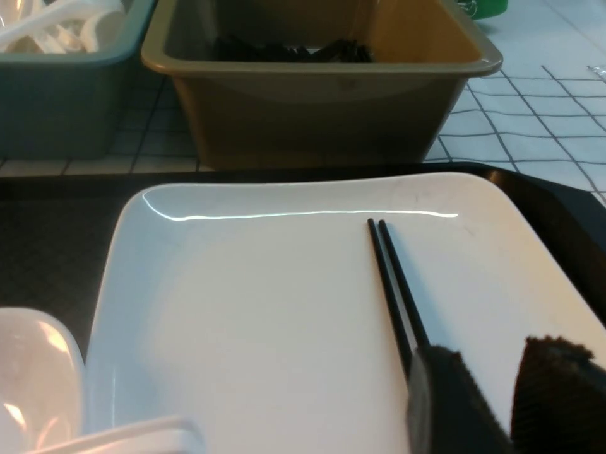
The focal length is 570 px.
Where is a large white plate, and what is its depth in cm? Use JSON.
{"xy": [242, 341], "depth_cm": 29.6}
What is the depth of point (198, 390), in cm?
27.2
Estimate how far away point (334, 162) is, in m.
0.433
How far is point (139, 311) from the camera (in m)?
0.308
